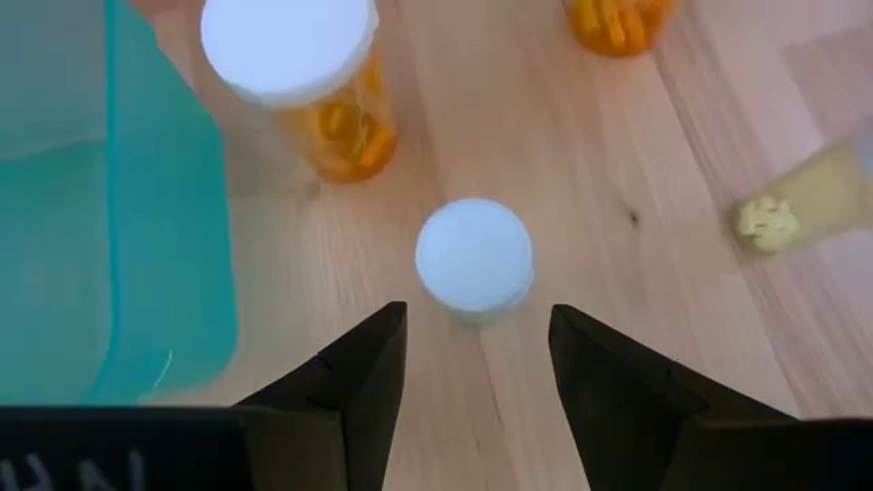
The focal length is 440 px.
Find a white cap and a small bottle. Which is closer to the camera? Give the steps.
White cap: pixel (287, 47), depth: about 11.4 cm
Small bottle: pixel (617, 25), depth: about 16.7 cm
Comparison: 11.4 < 16.7
Closer to the camera: white cap
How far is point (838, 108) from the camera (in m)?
0.166
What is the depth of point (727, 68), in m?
0.174
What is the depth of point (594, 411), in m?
0.082
